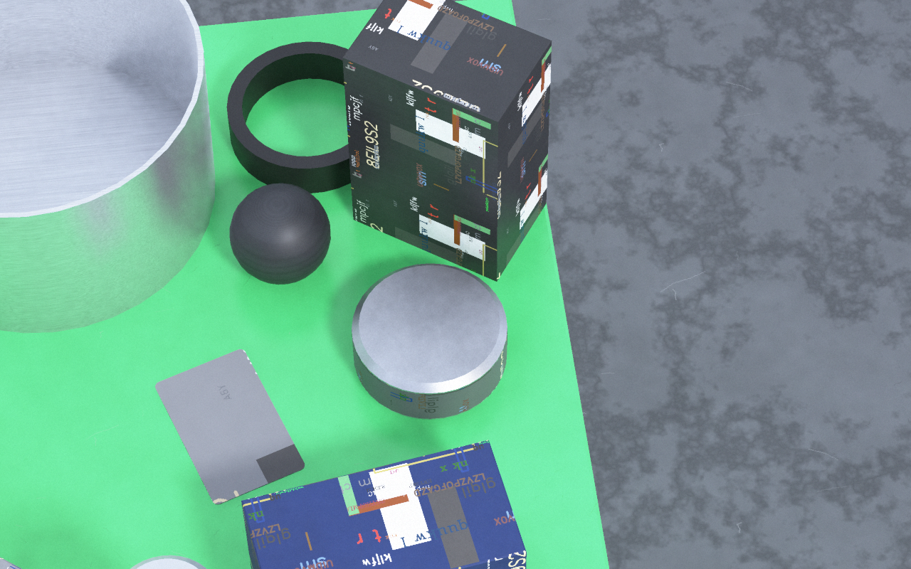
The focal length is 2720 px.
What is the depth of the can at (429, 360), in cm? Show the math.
True size ≈ 8.8 cm
Endpoints: (429, 263), (429, 419)
Size in pixels = 419 - 263 = 156 px
Depth = focal length × true size / size in pixels = 2720 × 8.8 / 156 = 153.4 cm
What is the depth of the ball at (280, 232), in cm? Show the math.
True size ≈ 5.6 cm
Endpoints: (244, 269), (315, 198)
Size in pixels = √((315 - 244)² + (269 - 198)²) = 100 px
Depth = focal length × true size / size in pixels = 2720 × 5.6 / 100 = 152.3 cm
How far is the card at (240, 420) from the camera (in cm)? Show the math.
True size ≈ 5.4 cm
Endpoints: (186, 448), (273, 404)
Size in pixels = √((273 - 186)² + (448 - 404)²) = 97 px
Depth = focal length × true size / size in pixels = 2720 × 5.4 / 97 = 151.4 cm
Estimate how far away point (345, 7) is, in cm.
252.3
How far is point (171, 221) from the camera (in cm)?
150.1
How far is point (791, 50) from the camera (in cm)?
249.0
